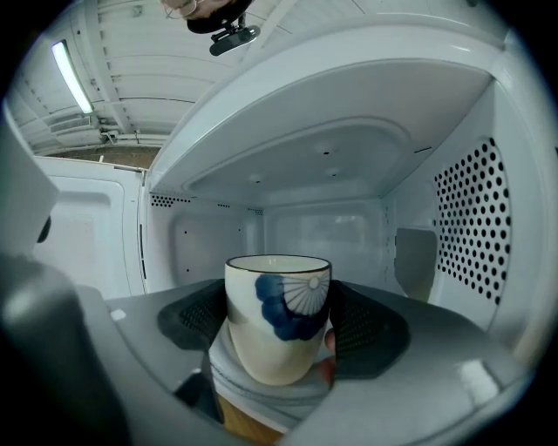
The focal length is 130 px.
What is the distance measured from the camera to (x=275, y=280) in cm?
5.9

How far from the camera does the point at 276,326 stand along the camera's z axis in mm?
58

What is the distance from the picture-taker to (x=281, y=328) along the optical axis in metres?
0.058

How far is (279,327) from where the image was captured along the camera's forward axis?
58mm

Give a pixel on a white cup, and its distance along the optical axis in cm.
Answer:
(277, 318), 5.8 cm

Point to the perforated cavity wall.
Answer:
[471,227]
